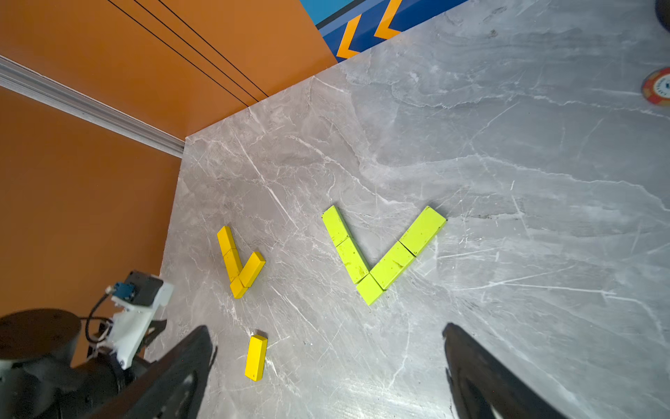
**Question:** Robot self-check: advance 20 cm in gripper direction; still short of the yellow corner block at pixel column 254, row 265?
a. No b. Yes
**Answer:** b

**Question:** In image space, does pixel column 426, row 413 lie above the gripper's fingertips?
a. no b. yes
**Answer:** a

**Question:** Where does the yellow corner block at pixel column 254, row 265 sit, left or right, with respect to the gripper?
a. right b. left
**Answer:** b

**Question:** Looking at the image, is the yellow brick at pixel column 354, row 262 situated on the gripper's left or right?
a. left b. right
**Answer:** b

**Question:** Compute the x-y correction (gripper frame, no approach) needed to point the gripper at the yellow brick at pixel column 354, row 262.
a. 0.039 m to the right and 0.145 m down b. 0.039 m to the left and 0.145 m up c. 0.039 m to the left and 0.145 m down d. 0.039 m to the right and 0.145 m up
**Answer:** a

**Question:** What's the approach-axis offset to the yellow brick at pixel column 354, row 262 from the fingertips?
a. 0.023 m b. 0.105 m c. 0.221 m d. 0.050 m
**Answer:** c

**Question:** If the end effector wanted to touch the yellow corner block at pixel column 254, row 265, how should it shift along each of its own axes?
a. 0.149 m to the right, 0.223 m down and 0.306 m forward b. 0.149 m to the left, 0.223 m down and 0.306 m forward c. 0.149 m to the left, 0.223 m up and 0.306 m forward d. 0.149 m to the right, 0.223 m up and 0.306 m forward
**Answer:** b

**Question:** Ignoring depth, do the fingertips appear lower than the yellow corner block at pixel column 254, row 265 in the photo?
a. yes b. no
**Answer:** a

